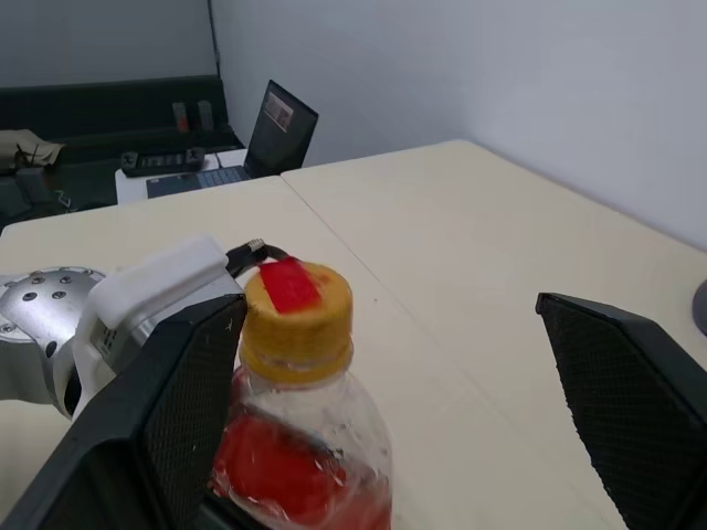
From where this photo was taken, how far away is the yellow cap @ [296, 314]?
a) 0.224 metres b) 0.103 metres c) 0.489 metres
b)
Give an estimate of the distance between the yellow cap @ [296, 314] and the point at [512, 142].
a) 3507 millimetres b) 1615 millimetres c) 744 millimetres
c)
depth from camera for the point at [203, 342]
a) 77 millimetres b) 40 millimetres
a)
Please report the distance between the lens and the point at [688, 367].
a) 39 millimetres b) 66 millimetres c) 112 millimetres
b)
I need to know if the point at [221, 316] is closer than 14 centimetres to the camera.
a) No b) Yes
b)
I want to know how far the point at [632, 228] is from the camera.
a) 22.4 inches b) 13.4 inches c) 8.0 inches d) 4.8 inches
a)
